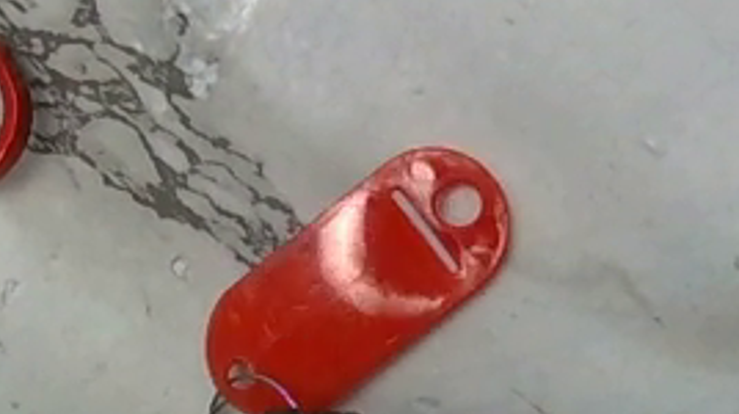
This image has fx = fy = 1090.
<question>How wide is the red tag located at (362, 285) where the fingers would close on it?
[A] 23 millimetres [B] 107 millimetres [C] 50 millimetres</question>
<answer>A</answer>
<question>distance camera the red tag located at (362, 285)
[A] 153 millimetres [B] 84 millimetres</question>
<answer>A</answer>
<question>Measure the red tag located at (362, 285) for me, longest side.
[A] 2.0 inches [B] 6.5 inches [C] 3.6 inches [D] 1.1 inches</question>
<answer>A</answer>
